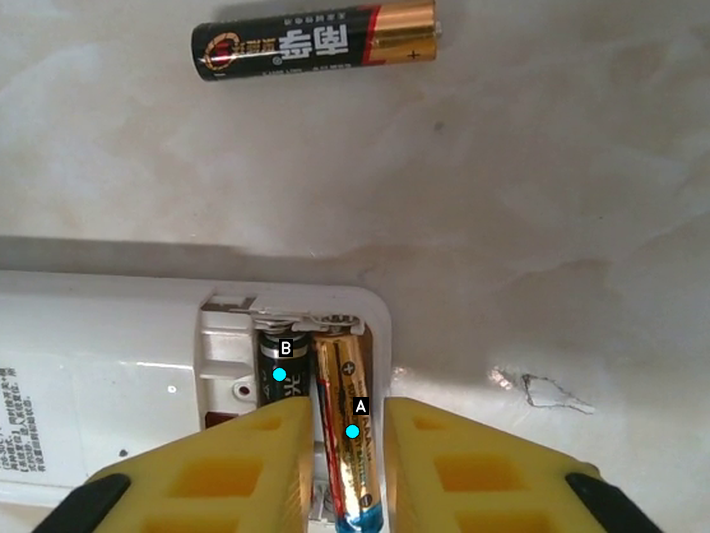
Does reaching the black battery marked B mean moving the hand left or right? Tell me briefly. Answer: Left for the black battery marked B.
